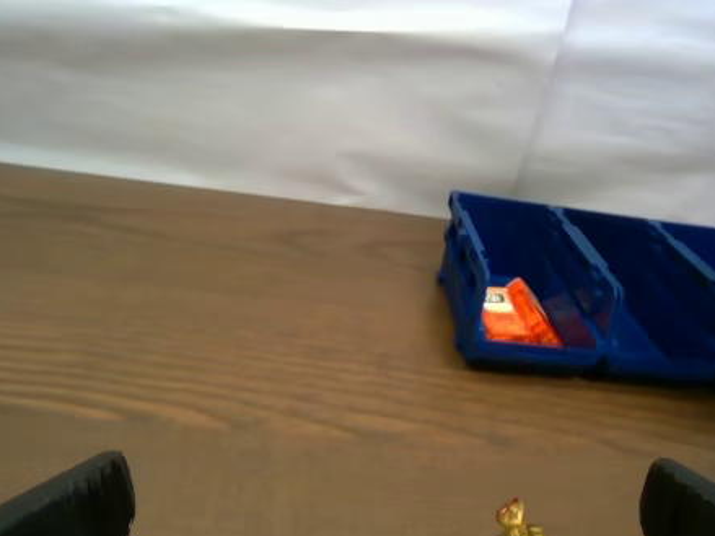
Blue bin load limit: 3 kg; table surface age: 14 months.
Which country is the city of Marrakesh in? Marrakesh is in Morocco.
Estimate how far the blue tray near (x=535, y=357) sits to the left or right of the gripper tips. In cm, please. 9.8 to the right
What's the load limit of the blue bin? The blue bin's load limit is 3 kg.
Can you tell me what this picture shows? A gripper's dark fingertips are over a brown wood-grain table with a row of blue bins, some orange items in one bin, and a small shiny gold object near the bottom edge.
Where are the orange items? Inside the leftmost blue bin
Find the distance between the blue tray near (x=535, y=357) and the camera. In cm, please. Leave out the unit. 38.2
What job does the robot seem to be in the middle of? Sorting small items into bins
